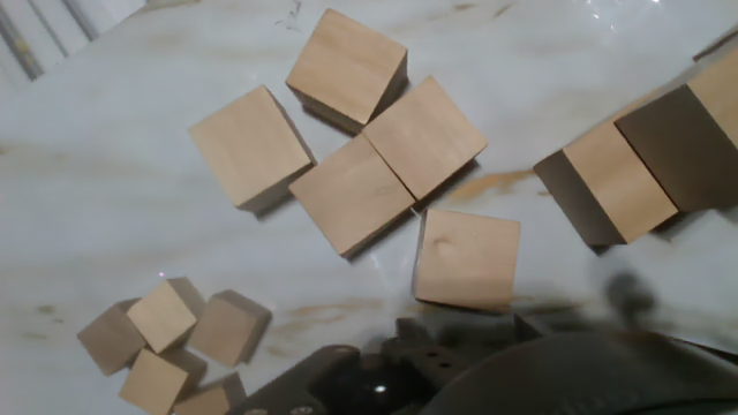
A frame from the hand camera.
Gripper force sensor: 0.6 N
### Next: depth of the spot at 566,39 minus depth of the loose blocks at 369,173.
Estimated 53 millimetres.

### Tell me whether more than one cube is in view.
Yes, several cubes are in view.

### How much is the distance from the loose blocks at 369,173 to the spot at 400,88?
Approximately 79 millimetres.

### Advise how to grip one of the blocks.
Grip it gently by two opposite sides.

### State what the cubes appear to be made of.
They appear to be made of wood.

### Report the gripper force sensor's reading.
0.6 N

